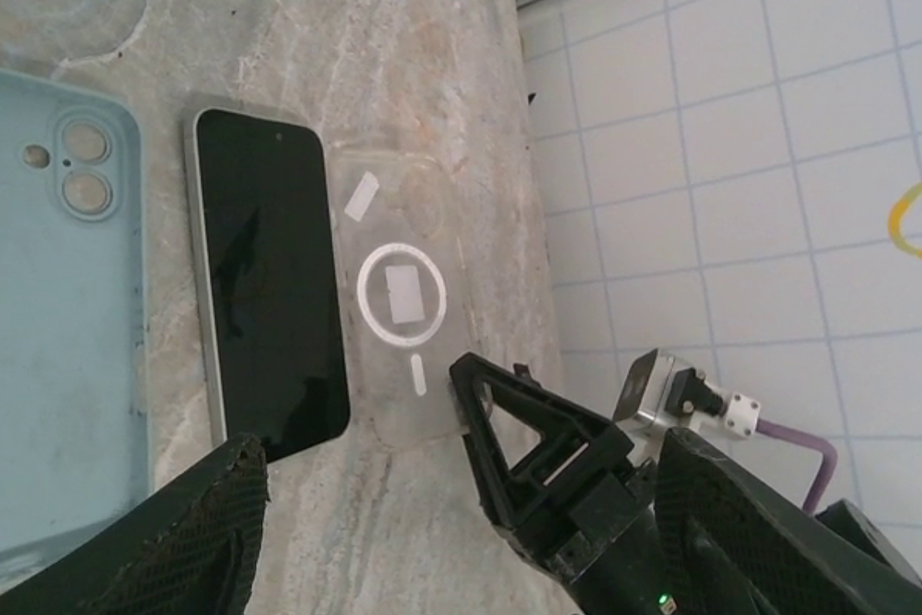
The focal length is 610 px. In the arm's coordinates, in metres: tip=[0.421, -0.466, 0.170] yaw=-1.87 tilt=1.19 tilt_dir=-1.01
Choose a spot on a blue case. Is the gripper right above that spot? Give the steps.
Blue case: pixel (39, 299)
Where the gripper would land: (1, 456)
Gap right in the picture ≈ 0.001 m
Gap up in the picture ≈ 0.047 m
Picture right, in the arm's axes = (cos(yaw), sin(yaw)) = (cos(-1.87), sin(-1.87)) = (-0.295, -0.956)
Picture up, in the arm's axes = (-sin(yaw), cos(yaw)) = (0.956, -0.295)
Move = gap right × picture right + gap up × picture up = 0.001 × (-0.295, -0.956) + 0.047 × (0.956, -0.295) = (0.045, -0.015) m
Target = tip + move = (0.421, -0.466) + (0.045, -0.015) = (0.466, -0.481) m
Distance to move = √(0.045² + (-0.015)²) = 0.047 m
Lined up (within 0.02 m)? 0.047 ≥ 0.02, so no
